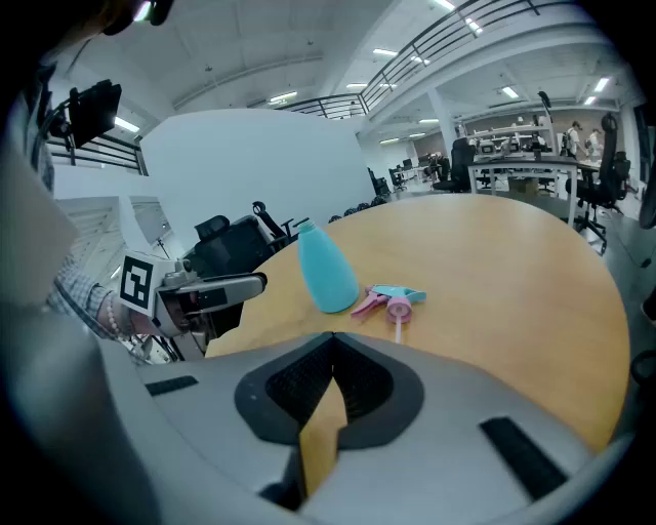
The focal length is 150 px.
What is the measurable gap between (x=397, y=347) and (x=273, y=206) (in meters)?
2.587

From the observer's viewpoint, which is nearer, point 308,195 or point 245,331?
point 245,331

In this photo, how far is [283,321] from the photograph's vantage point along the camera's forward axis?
24.3 cm

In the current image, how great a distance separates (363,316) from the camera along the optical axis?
0.624 feet

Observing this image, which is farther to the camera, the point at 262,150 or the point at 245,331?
the point at 262,150

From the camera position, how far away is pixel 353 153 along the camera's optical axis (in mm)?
2743

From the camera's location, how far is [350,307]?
21.5 centimetres

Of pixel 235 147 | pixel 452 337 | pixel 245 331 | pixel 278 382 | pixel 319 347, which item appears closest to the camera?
pixel 278 382

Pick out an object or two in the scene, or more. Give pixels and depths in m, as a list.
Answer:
- bottle (326, 269): 0.195 m

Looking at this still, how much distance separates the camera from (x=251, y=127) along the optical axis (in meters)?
1.925

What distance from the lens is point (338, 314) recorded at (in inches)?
8.34

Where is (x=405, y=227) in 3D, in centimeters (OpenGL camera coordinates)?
(20.4, 8.5, -39.9)

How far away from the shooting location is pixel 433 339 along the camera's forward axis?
0.126m

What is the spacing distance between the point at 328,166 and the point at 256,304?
9.361ft

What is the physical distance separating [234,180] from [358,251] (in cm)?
255.3

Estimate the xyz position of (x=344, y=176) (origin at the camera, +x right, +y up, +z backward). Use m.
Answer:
(0.257, 1.541, -2.737)

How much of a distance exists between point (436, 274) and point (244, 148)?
2931 millimetres

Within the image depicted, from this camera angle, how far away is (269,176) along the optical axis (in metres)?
2.199
